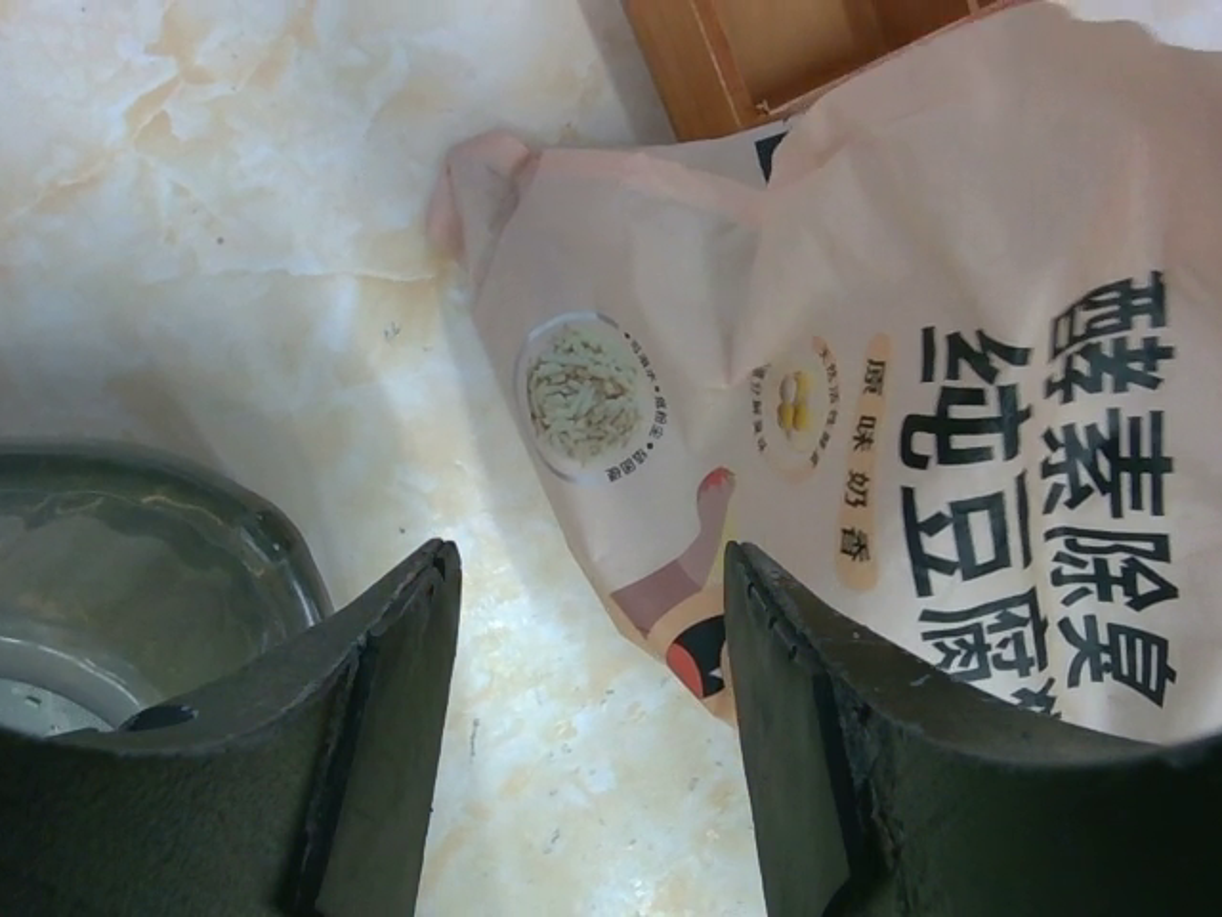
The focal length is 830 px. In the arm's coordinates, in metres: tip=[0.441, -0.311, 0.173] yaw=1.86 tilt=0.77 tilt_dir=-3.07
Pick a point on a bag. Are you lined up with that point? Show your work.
Bag: pixel (804, 342)
Spot straight below the gripper: (503, 460)
Gap right in the image ≈ 0.057 m
Gap up in the image ≈ 0.040 m
Image right, in the arm's axes = (cos(yaw), sin(yaw)) = (cos(1.86), sin(1.86)) = (-0.285, 0.958)
Image up, in the arm's axes = (-sin(yaw), cos(yaw)) = (-0.958, -0.285)
Move = gap right × image right + gap up × image up = 0.057 × (-0.285, 0.958) + 0.040 × (-0.958, -0.285) = (-0.055, 0.043) m
New position = tip + move = (0.441, -0.311) + (-0.055, 0.043) = (0.386, -0.268) m
Distance to move = √((-0.055)² + 0.043²) = 0.070 m
Lined up (within 0.02 m)? 0.070 ≥ 0.02, so no
